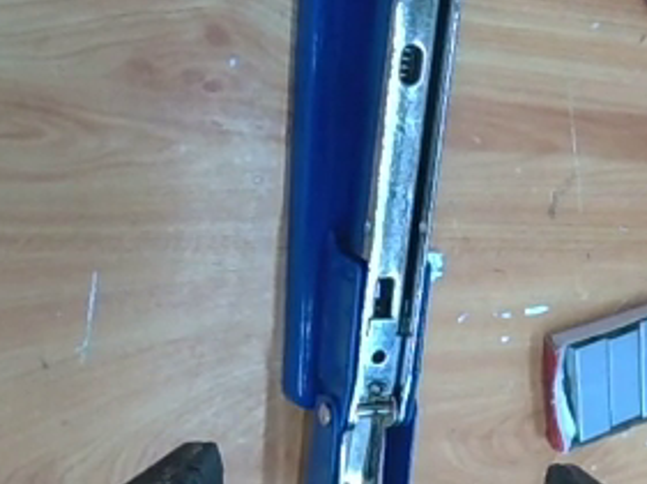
What is the distance between the surface at (602,192) and the surface at (305,337), measured point to point?
A: 22.6 cm B: 10.4 cm
B
What is the distance between the surface at (533,349) and the surface at (565,397), measured point to point, in cm?
2.0 cm.
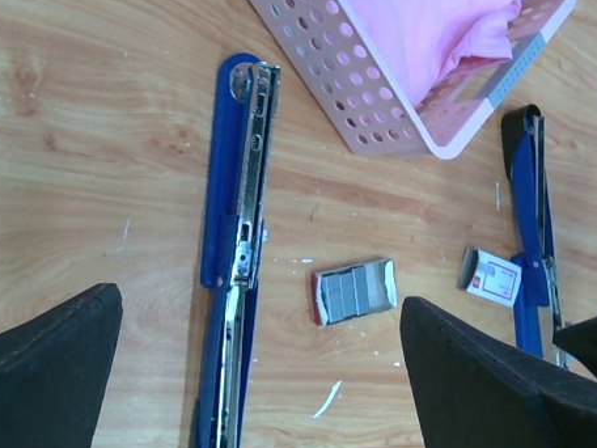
What is the distance between the surface at (147,256) and the surface at (490,8), measured point to point?
A: 17.9 cm B: 30.5 cm C: 52.0 cm D: 10.5 cm
B
What is the distance between the surface at (3,199) and the surface at (511,356), measured point to point?
A: 10.6 cm B: 25.9 cm C: 16.6 cm D: 6.8 cm
B
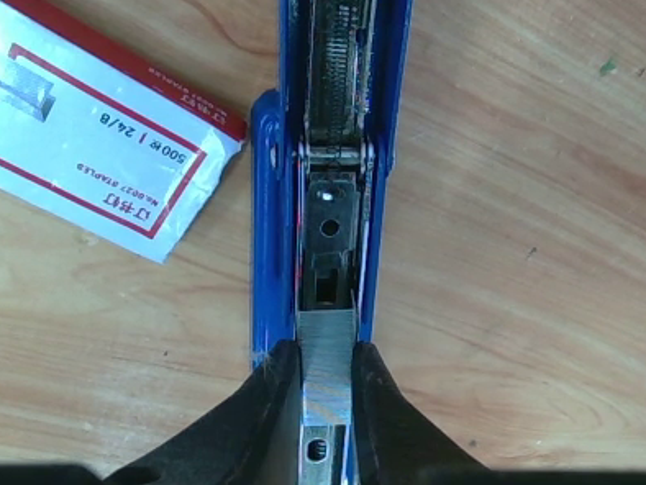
What is the distance between the surface at (127,457) and the surface at (518,353), measured point to point?
A: 13.4 cm B: 21.8 cm
A
What is the distance between the surface at (617,426) and the surface at (146,174), measured point to point?
A: 8.4 cm B: 19.0 cm C: 5.6 cm D: 12.7 cm
B
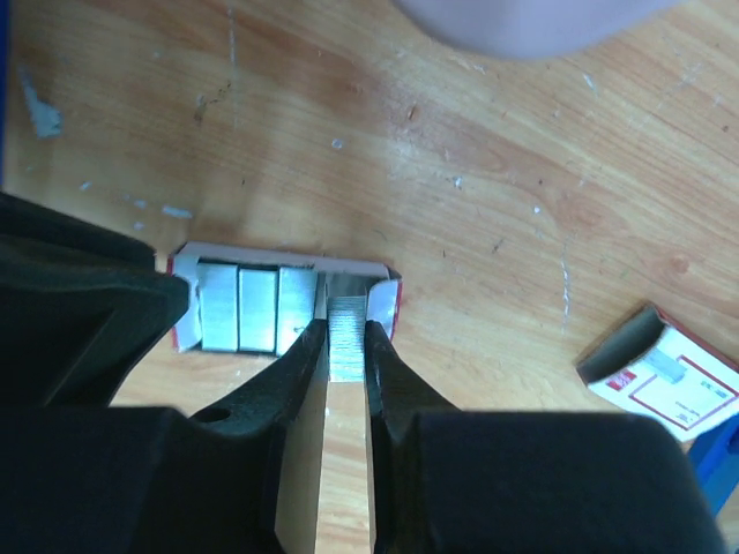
What is the distance between the surface at (64,337) and the surface at (514,121), measured point to point?
A: 28.8 cm B: 12.7 cm C: 43.3 cm D: 19.1 cm
B
What is the distance between the surface at (50,395) and the surface at (730,126), measured point to point?
A: 35.5 cm B: 64.4 cm C: 19.5 cm D: 10.8 cm
C
